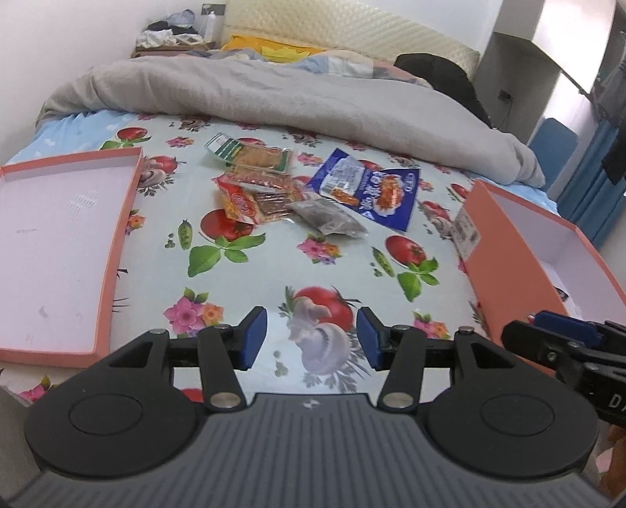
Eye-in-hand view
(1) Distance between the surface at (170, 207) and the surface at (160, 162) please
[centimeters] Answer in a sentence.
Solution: The estimated distance from the surface at (160, 162) to the surface at (170, 207) is 13 centimeters.
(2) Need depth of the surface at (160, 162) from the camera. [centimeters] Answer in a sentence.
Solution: Relative to the camera, the surface at (160, 162) sits at a depth of 44 centimeters.
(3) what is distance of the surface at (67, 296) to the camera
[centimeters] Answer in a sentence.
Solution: From where the picture was taken, the surface at (67, 296) is about 22 centimeters away.
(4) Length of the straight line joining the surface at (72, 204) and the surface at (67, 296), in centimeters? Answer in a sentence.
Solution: Measured point to point, the surface at (72, 204) and the surface at (67, 296) are 16 centimeters apart.
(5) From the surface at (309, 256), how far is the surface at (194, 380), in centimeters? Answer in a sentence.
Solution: distance from the surface at (309, 256) to the surface at (194, 380) is roughly 20 centimeters
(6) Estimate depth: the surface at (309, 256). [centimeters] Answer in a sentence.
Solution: The estimated depth of the surface at (309, 256) from the camera is 36 centimeters.
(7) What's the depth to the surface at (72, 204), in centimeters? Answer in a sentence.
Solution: The range from the camera to the surface at (72, 204) is 30 centimeters.
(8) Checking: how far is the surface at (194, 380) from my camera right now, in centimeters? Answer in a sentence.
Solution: The surface at (194, 380) lies at roughly 21 centimeters from the camera.
